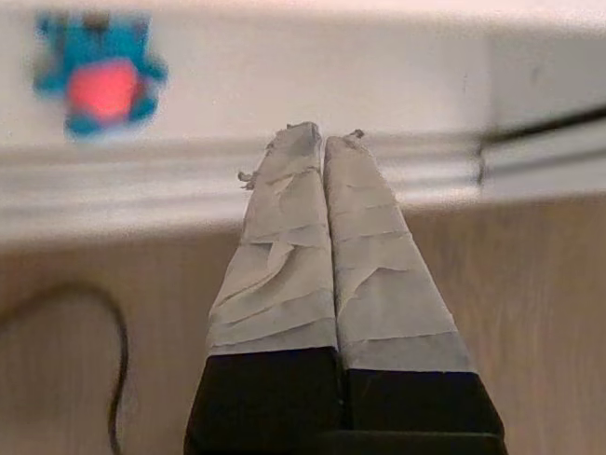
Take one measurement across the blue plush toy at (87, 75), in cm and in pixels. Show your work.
Actual span ≈ 14.4 cm
Opposite edges: (40, 75), (166, 75)
Apparent span = 166 − 40 = 126 px
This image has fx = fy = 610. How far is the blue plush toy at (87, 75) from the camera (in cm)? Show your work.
Depth = focal length × actual span / apparent span = 610 × 14.4 / 126 = 69.7 cm
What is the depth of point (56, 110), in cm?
73.1
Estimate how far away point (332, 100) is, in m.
0.866
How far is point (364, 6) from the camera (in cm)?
34.8
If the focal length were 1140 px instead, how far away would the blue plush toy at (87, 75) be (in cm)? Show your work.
Depth = focal length × actual span / apparent span = 1140 × 14.4 / 126 = 130.3 cm
